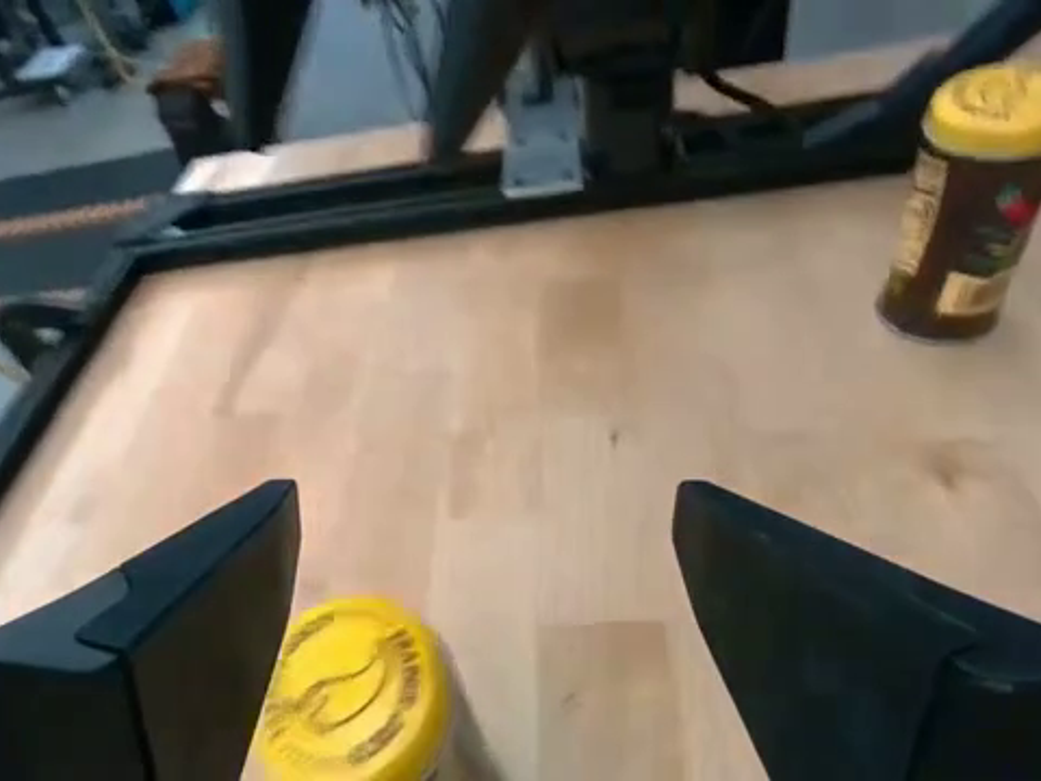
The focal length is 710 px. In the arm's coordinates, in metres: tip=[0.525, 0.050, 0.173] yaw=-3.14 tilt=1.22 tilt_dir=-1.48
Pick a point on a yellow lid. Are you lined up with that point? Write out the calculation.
Yellow lid: pixel (1011, 107)
Where the gripper would land if lowered straight down: below the picture
Offset right in the picture ~ 0.196 m
Offset up in the picture ~ 0.191 m
Picture right, in the arm's axes = (cos(yaw), sin(yaw)) = (cos(-3.14), sin(-3.14)) = (-1.000, -0.002)
Picture up, in the arm's axes = (-sin(yaw), cos(yaw)) = (0.002, -1.000)
Move = offset right * picture right + offset up * picture up = 0.196 * (-1.000, -0.002) + 0.191 * (0.002, -1.000) = (-0.196, -0.191) m
Goal = tip + move = (0.525, 0.050) + (-0.196, -0.191) = (0.329, -0.141) m
Length of the move = sqrt((-0.196)**2 + (-0.191)**2) = 0.274 m
Lined up (within 0.02 m)? 0.274 >= 0.02, so no
